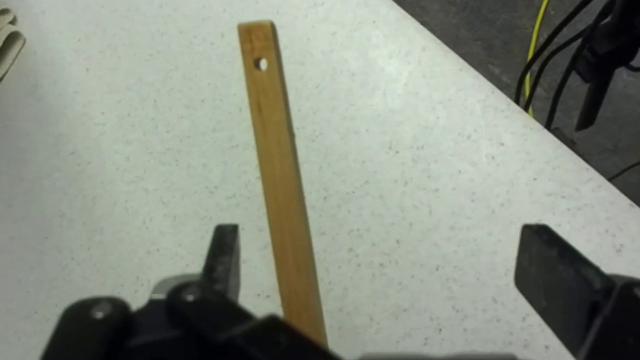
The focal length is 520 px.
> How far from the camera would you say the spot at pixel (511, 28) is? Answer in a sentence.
Seen from the camera, the spot at pixel (511, 28) lies at a depth of 1.331 metres.
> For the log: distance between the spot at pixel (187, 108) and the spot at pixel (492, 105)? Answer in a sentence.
The direct distance between the spot at pixel (187, 108) and the spot at pixel (492, 105) works out to 0.224 metres.
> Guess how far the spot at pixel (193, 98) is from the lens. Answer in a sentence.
From the viewpoint of this photo, the spot at pixel (193, 98) is 0.404 metres away.
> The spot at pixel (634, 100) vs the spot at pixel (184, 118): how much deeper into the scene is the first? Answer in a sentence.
The spot at pixel (634, 100) is farther from the camera than the spot at pixel (184, 118) by 0.789 metres.
